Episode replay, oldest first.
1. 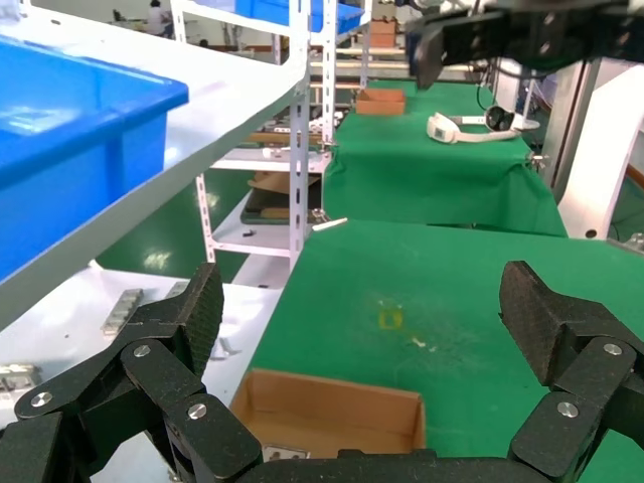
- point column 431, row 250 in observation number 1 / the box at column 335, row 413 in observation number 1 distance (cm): 38.6
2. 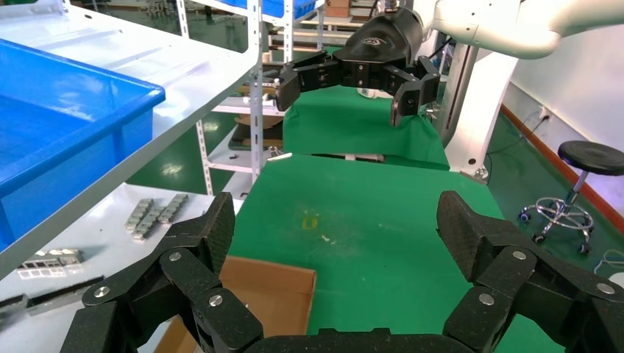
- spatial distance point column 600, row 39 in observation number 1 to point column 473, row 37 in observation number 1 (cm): 6.6
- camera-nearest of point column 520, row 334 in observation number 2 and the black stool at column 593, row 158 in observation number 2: point column 520, row 334 in observation number 2
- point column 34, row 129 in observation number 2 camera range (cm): 37.5
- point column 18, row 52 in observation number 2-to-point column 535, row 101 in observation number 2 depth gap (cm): 255.4
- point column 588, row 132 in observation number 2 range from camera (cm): 231.7
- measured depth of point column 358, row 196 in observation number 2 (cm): 76.6
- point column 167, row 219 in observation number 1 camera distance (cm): 248.1
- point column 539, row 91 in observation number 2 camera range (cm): 289.4
